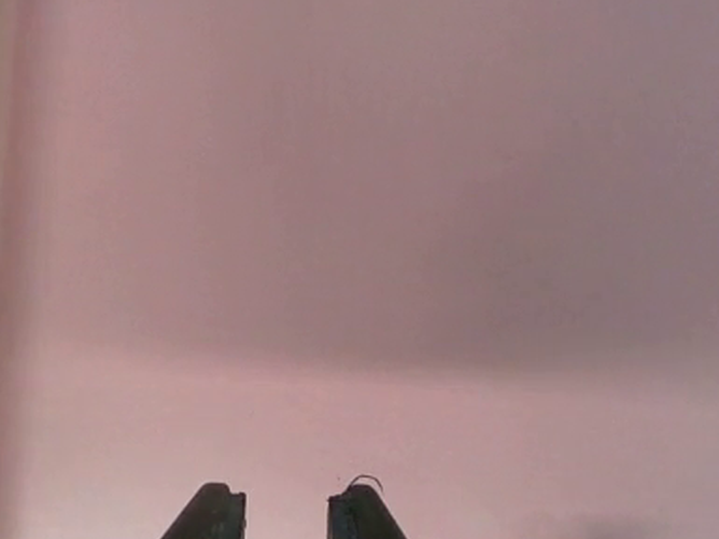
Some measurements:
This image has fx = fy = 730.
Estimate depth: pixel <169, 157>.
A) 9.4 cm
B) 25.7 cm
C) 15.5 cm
C)
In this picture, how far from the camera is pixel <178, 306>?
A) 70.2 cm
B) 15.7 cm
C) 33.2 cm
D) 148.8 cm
B)
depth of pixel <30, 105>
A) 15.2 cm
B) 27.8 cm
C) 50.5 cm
A)
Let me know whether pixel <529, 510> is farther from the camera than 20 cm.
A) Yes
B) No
B)
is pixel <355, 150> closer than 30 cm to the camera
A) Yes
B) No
A)
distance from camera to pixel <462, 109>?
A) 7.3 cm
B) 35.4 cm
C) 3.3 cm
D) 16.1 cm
D)
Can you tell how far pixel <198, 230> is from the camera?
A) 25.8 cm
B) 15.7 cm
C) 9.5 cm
B)
